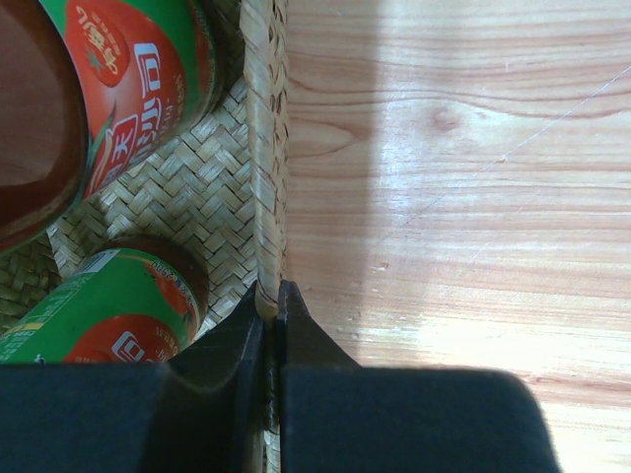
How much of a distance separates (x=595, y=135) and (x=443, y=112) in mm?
51

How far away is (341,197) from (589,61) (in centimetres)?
8.8

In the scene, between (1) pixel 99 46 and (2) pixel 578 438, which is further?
(2) pixel 578 438

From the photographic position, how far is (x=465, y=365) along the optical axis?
0.193 metres

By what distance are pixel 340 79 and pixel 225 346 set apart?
9.6cm

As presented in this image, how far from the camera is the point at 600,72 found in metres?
0.135

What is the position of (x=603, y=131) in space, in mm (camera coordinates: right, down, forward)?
(95, -35, 144)

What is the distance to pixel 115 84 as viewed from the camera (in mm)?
80

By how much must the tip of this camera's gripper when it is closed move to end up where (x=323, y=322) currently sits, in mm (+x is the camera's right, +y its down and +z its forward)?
(17, 19, 38)

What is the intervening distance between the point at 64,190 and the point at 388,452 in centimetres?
7.0

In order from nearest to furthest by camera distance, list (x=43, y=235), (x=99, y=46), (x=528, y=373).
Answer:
1. (x=99, y=46)
2. (x=43, y=235)
3. (x=528, y=373)

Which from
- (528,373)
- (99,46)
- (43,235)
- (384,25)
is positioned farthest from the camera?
(528,373)

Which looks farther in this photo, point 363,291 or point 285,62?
point 363,291

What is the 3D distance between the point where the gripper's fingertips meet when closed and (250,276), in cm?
2.9

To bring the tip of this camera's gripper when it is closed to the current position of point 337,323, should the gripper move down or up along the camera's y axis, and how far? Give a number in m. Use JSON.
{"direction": "down", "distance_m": 0.019}

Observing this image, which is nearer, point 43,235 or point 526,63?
point 526,63

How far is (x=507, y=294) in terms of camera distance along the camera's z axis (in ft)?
0.573

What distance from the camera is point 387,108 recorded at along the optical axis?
0.144 m

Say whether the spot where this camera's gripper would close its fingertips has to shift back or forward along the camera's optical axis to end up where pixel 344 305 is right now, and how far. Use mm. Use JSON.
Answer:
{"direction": "forward", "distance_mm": 34}

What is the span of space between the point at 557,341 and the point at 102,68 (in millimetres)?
194

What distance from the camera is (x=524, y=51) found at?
134mm

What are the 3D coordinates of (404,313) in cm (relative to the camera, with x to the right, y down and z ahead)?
(3.8, 3.3, 18.2)

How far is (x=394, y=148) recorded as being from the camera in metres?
0.150

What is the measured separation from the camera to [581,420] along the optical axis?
0.204 meters

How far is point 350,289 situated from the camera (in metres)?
0.178

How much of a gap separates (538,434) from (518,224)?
143 millimetres

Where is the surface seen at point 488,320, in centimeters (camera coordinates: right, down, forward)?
(7.2, 3.5, 18.1)
